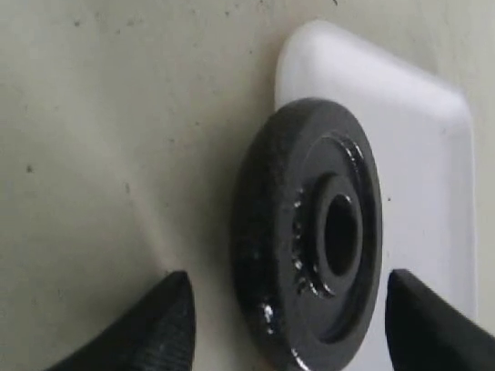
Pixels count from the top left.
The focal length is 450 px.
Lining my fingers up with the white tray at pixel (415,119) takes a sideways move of 7.4 centimetres to the right.
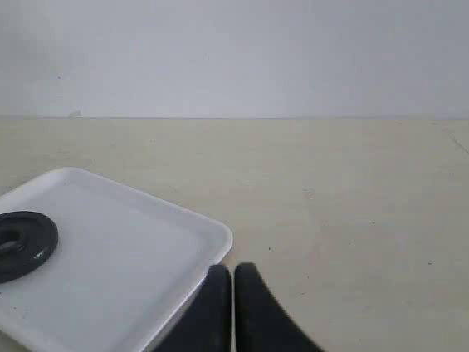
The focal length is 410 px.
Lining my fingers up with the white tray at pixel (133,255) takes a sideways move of 9.3 centimetres to the left.
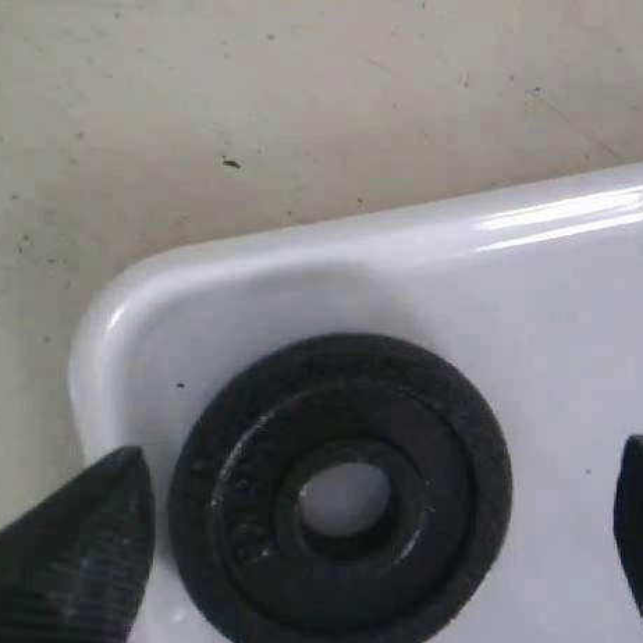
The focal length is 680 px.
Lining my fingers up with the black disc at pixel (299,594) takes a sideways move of 2.2 centimetres to the left.
